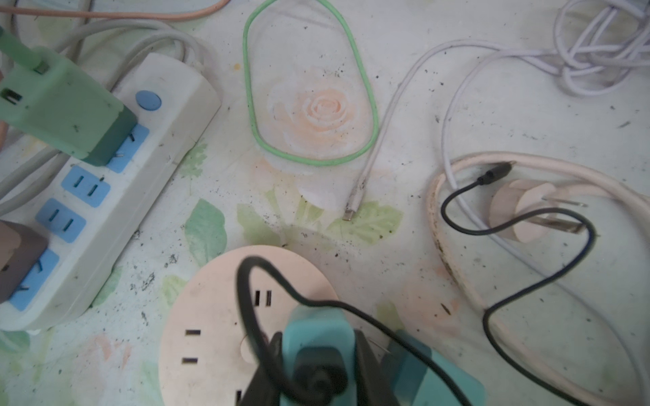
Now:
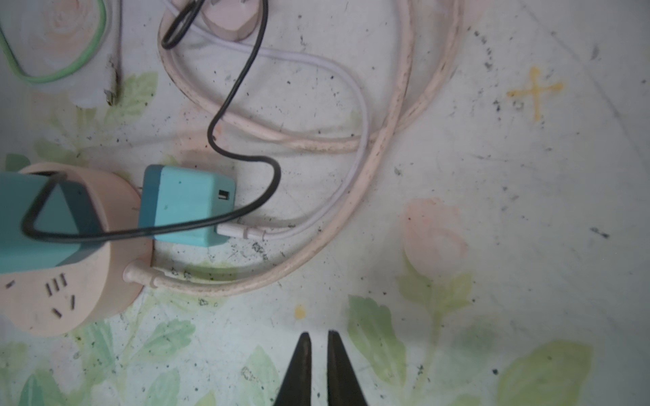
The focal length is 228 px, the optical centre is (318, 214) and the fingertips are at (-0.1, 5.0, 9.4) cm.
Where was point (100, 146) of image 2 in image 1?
[314, 250]
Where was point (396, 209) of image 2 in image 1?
out of view
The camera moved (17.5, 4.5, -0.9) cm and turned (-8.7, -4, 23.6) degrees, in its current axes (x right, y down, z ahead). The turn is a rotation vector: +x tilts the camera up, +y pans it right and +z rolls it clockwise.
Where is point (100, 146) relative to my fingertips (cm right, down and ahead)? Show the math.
Same point in image 1: (314, 250)
Lens distortion: small
Corrected for the turn = (314, 250) rotated by (8.7, 4, -23.6) degrees = (337, 211)
Shift in x = 337 - 100 = 237 px
Pixels from centre = 337 - 318 = 19 px
Depth = (focal length · move right - pixels from centre · move ahead) / shift = (228 · 17.5 - 19 · (-0.9)) / 237 = (3990 - (-17.1)) / 237 = 4007.1 / 237 = 16.9 cm
Right of the camera ≈ -16.2 cm
Down from the camera ≈ -4.8 cm
Offset = (right, down, depth) - fingertips = (-16.2, -4.8, 16.9) - (-0.1, 5.0, 9.4) = (-16.1, -9.8, 7.5) cm
Is that point where the fingertips would close? no
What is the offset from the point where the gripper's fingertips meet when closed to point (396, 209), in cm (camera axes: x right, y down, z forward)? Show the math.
Same point in image 1: out of view, so can't triangulate
Depth by eye ≈ 13.2 cm
Right of the camera = (x - centre x) · depth / focal length = (396 - 318) · 13.2 / 228 = 4.5 cm
Down from the camera = (y - centre y) · depth / focal length = (209 - 214) · 13.2 / 228 = -0.3 cm
Offset = (right, down, depth) - fingertips = (4.5, -0.3, 13.2) - (-0.1, 5.0, 9.4) = (4.6, -5.3, 3.8) cm
Is that point where the fingertips would close? no
